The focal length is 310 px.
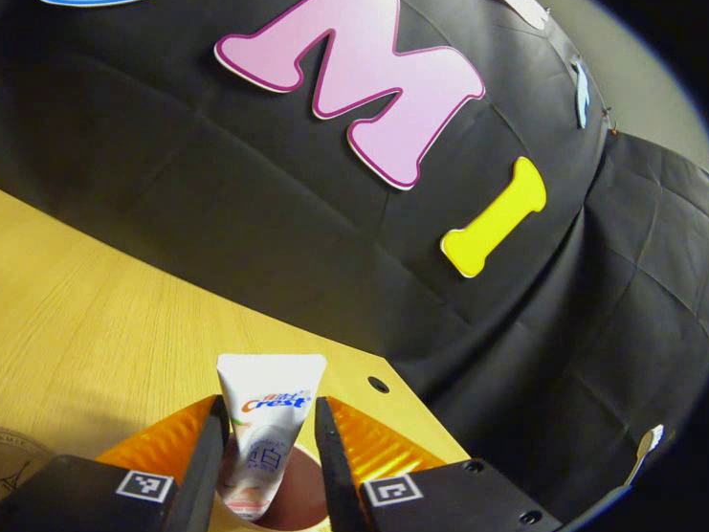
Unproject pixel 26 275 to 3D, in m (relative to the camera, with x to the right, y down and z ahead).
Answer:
(-0.311, 0.008, 0.167)

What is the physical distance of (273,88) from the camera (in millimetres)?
305

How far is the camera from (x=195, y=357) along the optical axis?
278mm

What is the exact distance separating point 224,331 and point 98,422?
0.779ft

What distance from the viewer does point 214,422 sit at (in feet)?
0.321

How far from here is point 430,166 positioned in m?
0.456

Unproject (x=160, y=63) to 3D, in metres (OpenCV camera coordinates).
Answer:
(-0.202, -0.276, 0.227)

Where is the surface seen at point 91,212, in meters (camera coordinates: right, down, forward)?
(-0.345, -0.087, 0.292)

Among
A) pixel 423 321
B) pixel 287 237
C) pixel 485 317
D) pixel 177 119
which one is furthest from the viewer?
pixel 485 317

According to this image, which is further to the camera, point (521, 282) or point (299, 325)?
point (521, 282)

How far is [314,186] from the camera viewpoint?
402 millimetres

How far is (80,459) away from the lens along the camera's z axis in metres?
0.044

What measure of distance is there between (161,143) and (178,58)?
0.414 feet

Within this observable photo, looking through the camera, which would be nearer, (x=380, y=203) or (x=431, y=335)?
(x=380, y=203)

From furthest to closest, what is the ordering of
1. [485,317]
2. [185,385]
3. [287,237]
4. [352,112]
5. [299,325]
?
[485,317] → [299,325] → [287,237] → [352,112] → [185,385]

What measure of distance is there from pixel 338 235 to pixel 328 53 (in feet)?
0.988

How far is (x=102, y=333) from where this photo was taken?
203 mm

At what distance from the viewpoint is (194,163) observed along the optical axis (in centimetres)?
32.0

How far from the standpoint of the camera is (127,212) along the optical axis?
1.038ft

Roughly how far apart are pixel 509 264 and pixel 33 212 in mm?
910

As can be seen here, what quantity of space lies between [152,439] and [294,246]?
38.4 cm

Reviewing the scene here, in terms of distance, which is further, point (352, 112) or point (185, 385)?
point (352, 112)

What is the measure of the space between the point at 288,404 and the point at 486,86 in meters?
0.587
